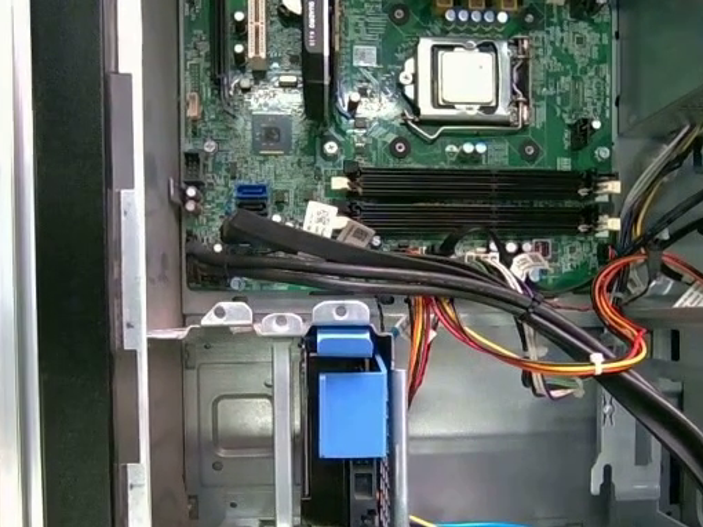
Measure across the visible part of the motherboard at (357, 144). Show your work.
Physical size ≈ 24.6 cm
Opposite edges: (184, 144), (611, 144)
Apparent size = 611 − 184 = 427 px
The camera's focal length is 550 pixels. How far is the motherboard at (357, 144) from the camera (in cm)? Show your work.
Distance = focal length × physical size / apparent size = 550 × 24.6 / 427 = 31.7 cm
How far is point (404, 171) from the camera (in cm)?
30.3
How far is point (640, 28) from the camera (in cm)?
30.5
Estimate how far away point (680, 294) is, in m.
0.304
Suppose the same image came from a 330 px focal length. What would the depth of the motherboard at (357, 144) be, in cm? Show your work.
Distance = focal length × physical size / apparent size = 330 × 24.6 / 427 = 19.0 cm
